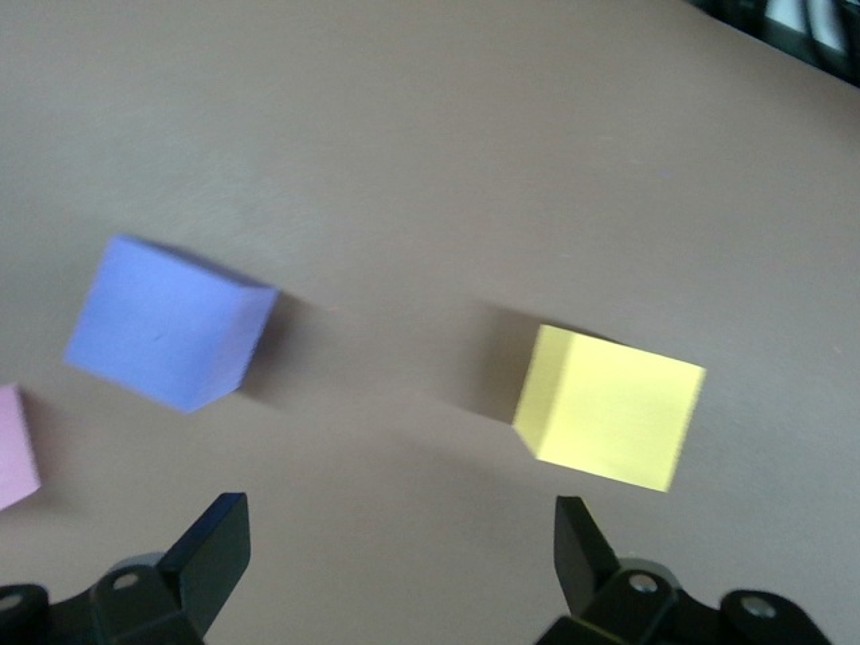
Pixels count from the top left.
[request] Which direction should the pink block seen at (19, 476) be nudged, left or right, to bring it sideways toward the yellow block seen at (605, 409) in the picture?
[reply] right
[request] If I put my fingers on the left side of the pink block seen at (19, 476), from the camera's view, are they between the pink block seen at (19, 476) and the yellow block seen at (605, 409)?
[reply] no
